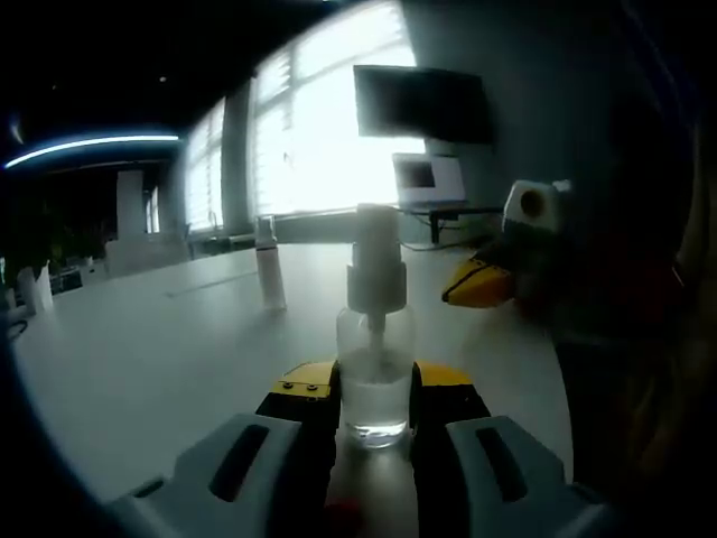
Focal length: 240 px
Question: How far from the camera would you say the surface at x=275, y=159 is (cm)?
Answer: 183.8 centimetres

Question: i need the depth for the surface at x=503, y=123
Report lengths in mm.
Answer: 775 millimetres

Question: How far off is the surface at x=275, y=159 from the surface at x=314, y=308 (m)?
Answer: 1.966 metres

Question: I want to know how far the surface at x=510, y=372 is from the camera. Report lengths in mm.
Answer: 128 millimetres

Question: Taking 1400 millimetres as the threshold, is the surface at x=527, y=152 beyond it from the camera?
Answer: nope

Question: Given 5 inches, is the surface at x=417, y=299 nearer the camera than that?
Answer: nope

